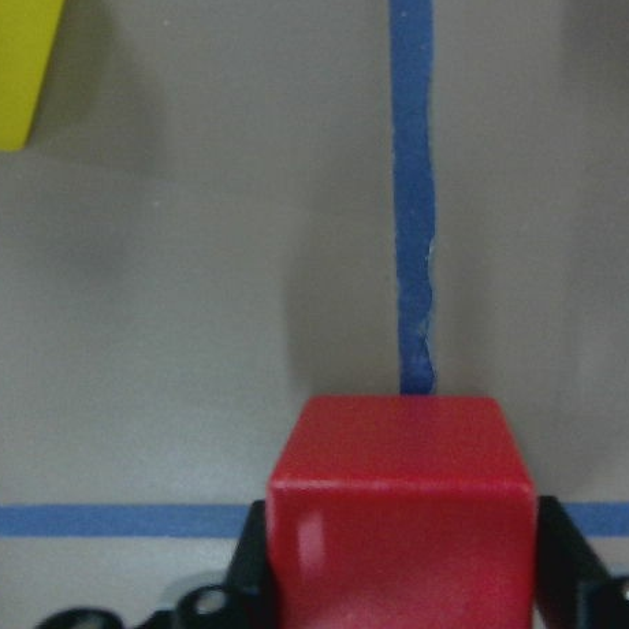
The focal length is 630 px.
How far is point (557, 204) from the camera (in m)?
0.151
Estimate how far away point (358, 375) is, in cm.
16.3
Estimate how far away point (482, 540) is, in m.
0.112
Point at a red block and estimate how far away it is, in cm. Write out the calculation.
Position in the image: (402, 495)
Opposite edges: (267, 512), (535, 512)
Size in the image = 535 - 267 = 268 px
Actual size ~ 4.8 cm
Distance from the camera = focal length * actual size / size in the image = 630 * 4.8 / 268 = 11.3 cm
